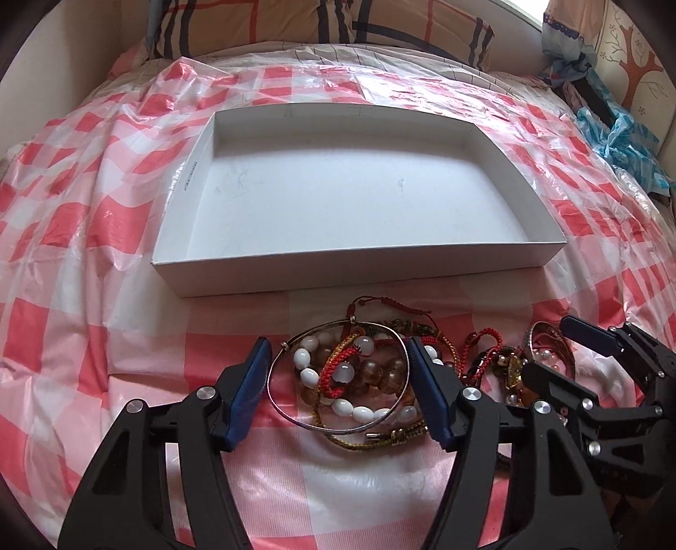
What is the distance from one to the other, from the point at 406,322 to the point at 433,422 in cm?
7.1

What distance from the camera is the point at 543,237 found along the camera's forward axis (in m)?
0.176

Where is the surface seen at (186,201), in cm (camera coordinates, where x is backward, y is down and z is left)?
(-15.1, -5.0, 10.2)

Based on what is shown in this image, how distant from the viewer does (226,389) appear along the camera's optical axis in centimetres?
7.5

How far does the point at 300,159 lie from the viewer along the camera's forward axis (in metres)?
0.209

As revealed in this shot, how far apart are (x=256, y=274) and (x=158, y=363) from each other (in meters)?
0.071

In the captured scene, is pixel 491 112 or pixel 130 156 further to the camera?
pixel 491 112

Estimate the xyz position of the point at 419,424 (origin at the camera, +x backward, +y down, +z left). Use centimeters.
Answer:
(-10.2, 6.9, -3.9)

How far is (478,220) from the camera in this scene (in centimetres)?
19.7

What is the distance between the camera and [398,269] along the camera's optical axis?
0.141 metres

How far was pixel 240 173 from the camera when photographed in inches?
7.69

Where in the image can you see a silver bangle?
(338,380)

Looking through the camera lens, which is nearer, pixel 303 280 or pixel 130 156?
pixel 303 280

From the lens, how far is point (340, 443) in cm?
10.0

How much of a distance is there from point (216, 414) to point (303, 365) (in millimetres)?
53

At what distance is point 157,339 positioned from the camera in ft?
0.370

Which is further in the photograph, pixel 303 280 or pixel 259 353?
pixel 303 280

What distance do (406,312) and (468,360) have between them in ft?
0.157
